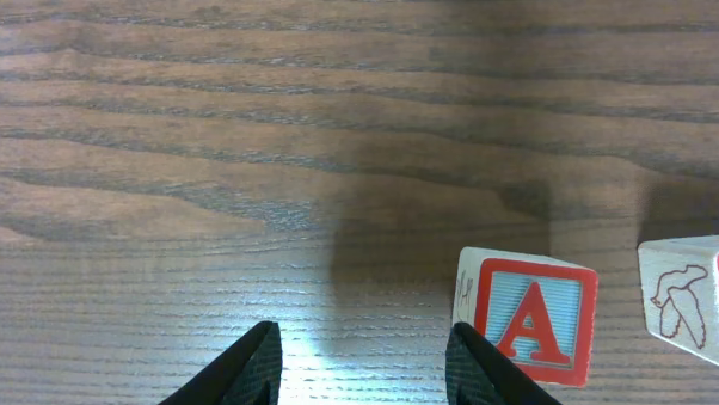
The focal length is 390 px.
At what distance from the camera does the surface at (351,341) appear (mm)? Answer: 130 millimetres.
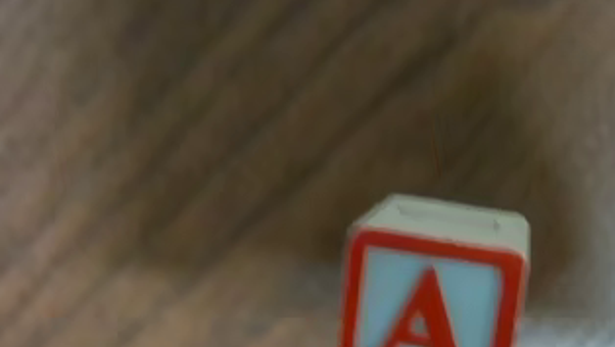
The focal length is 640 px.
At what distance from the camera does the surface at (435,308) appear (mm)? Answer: 103 millimetres.
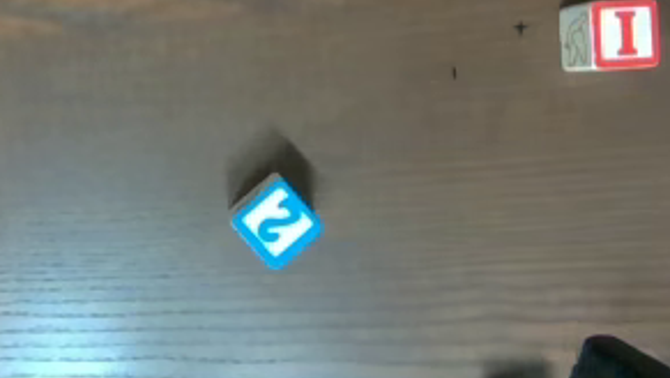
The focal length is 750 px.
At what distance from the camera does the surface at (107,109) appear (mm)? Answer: 339 millimetres.
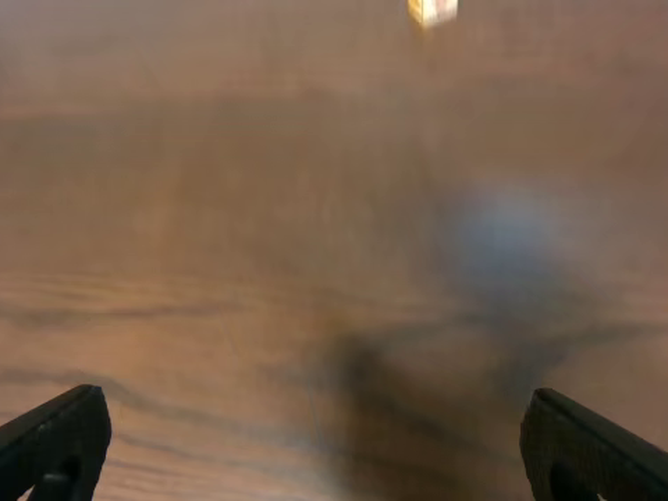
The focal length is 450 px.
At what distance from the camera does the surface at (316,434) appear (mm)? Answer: 232 millimetres.
